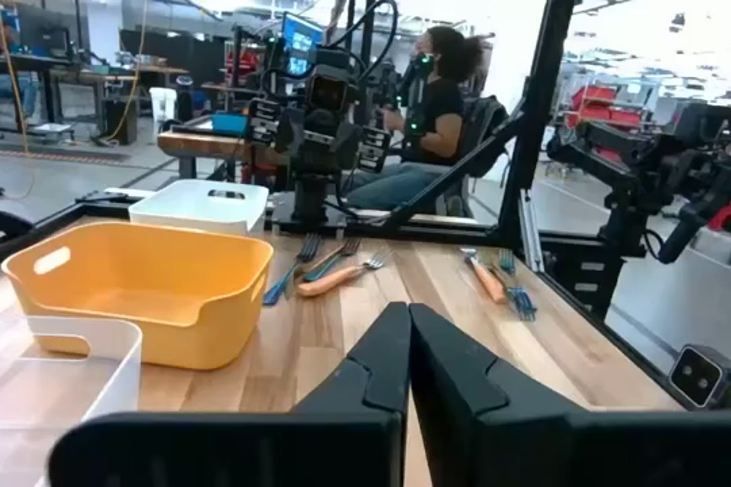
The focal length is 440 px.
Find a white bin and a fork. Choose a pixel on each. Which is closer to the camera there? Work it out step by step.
White bin: at (215, 207), depth ≈ 59.1 cm
Fork: at (312, 238), depth ≈ 72.4 cm
Compare the depths: 59.1 < 72.4
Closer: white bin
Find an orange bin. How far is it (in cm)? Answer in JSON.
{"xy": [173, 279], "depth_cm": 48.5}
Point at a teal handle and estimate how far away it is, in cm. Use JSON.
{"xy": [316, 275], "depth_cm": 59.5}
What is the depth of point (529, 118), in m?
0.738
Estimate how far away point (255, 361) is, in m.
0.406
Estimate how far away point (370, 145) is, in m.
0.598
